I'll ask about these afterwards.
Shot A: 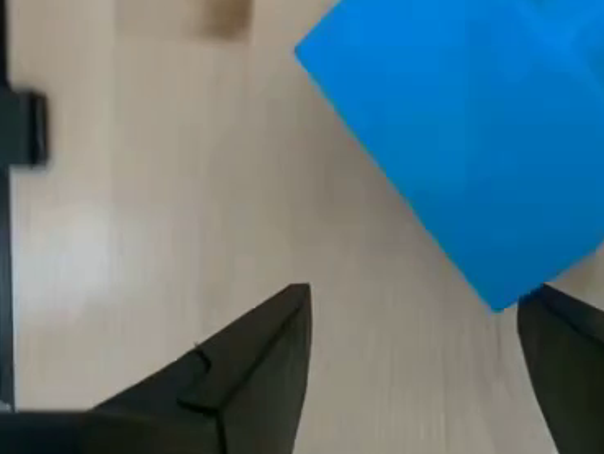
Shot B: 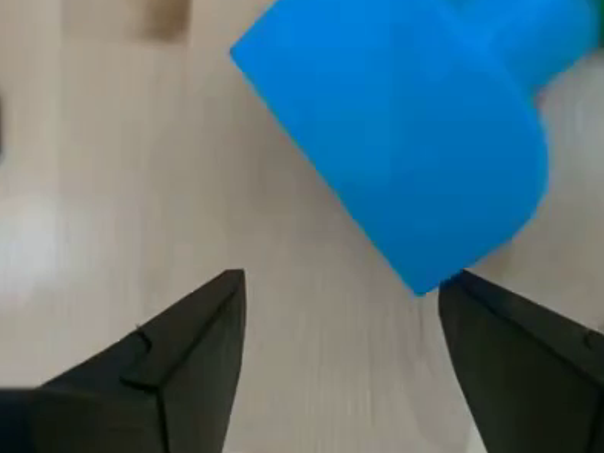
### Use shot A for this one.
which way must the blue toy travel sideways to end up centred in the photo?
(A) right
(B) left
B

